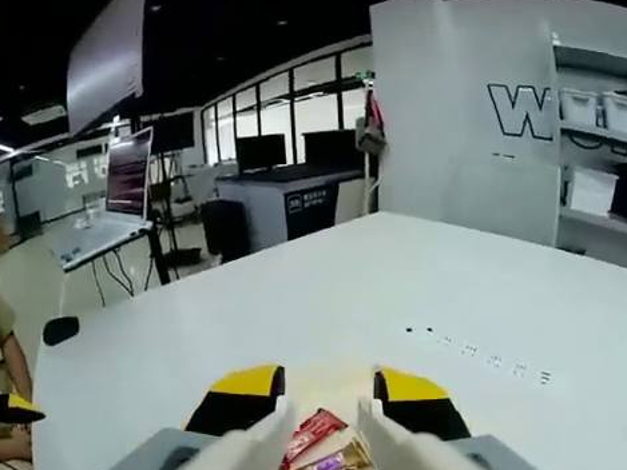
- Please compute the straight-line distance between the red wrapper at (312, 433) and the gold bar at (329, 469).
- 4.9 cm
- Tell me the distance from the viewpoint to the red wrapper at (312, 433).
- 23.2 cm
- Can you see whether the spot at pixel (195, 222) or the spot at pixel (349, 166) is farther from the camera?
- the spot at pixel (195, 222)
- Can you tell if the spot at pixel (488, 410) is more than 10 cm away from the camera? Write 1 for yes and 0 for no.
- 1
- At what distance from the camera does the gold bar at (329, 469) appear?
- 18.7 cm
